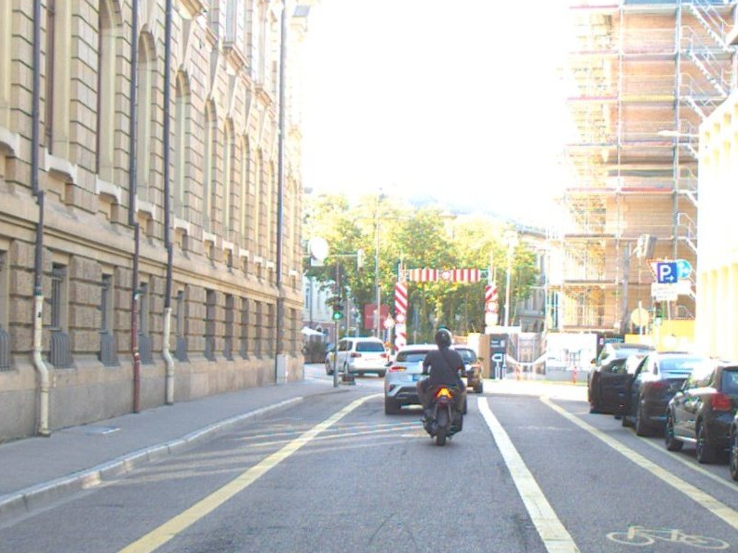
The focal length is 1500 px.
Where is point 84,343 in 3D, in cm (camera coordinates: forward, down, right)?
(2545, 108, -485)

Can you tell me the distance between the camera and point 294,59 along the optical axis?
5743 centimetres

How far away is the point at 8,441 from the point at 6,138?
4021 mm

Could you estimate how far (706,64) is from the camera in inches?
2784

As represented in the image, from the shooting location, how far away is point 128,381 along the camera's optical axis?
28965 millimetres

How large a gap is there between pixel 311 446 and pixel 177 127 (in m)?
16.0

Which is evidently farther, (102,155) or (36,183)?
(102,155)

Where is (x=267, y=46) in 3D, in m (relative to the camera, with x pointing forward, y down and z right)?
(50.87, -7.40, -3.43)

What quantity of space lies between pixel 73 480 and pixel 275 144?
121 feet

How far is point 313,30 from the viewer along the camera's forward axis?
59.5m

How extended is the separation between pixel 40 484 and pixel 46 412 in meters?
7.15

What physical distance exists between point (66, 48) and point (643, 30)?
165ft

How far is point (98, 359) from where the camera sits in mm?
26408

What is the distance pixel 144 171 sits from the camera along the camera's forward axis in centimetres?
3215

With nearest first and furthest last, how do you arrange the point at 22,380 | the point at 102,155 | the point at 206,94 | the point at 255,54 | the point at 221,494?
the point at 221,494 → the point at 22,380 → the point at 102,155 → the point at 206,94 → the point at 255,54

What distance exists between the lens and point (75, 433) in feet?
72.1

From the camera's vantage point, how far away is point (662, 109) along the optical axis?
233ft

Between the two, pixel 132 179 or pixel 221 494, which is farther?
pixel 132 179

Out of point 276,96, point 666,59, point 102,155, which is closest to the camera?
point 102,155

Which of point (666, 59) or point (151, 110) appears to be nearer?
point (151, 110)

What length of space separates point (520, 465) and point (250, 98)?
28.6 m

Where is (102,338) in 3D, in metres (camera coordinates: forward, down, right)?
(27.18, 1.08, -4.84)

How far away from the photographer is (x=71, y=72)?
25.3 metres
